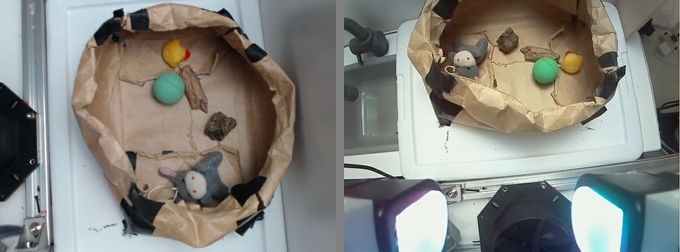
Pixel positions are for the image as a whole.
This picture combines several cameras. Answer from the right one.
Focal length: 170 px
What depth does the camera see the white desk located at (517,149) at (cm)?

Relative to the camera, the white desk located at (517,149) sits at a depth of 28.5 cm.

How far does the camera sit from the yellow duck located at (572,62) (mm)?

The distance between the lens and the yellow duck located at (572,62) is 271 mm.

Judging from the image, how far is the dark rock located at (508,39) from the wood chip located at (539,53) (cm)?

A straight line from the dark rock located at (508,39) to the wood chip located at (539,53) would be 5.6 cm long.

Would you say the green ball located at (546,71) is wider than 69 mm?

No

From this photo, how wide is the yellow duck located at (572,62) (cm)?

To grasp the yellow duck located at (572,62), the gripper must open about 3.0 cm.

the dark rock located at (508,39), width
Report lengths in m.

The dark rock located at (508,39) measures 0.037 m across.

